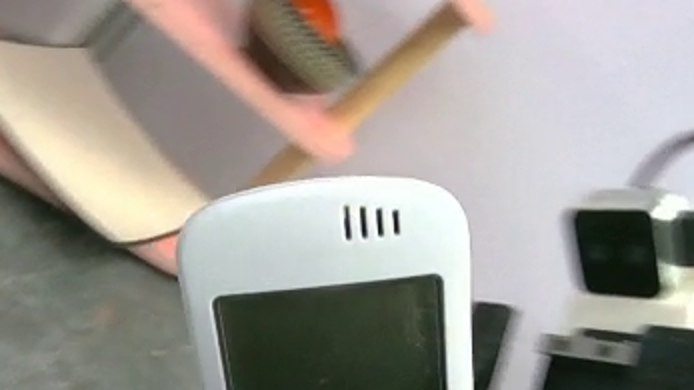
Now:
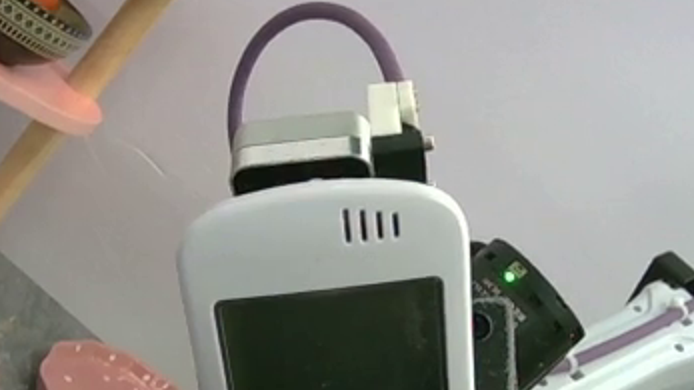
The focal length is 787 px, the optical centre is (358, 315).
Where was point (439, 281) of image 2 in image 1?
moved
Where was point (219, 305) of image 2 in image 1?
moved
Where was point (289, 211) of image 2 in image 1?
moved
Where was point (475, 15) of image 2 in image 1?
out of view
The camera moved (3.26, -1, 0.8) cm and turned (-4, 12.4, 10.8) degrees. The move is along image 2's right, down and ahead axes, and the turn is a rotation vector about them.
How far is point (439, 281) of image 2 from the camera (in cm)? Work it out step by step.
In image 1: it moved, so can't triangulate
Depth by eye: about 12.5 cm
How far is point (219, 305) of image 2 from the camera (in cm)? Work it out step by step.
In image 1: it moved, so can't triangulate
Depth by eye: about 12.2 cm
